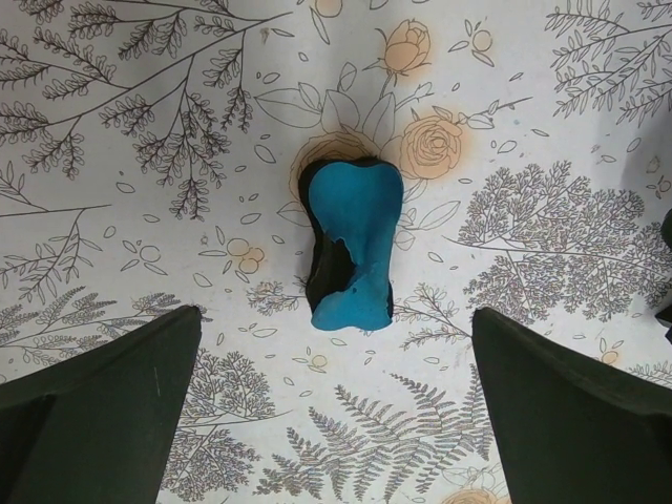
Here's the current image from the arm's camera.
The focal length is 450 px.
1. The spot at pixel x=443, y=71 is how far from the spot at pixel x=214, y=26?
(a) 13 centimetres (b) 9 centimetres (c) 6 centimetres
(b) 9 centimetres
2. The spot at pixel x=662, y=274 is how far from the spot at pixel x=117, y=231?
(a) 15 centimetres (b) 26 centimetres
(b) 26 centimetres
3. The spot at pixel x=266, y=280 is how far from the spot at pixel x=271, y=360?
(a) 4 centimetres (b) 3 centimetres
(a) 4 centimetres
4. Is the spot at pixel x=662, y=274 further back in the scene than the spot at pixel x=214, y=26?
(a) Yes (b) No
(a) Yes
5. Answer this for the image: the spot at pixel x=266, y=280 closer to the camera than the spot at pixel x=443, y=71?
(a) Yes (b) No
(b) No
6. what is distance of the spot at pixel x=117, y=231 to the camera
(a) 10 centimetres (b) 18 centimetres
(b) 18 centimetres
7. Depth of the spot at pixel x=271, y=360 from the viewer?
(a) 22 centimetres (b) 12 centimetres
(a) 22 centimetres
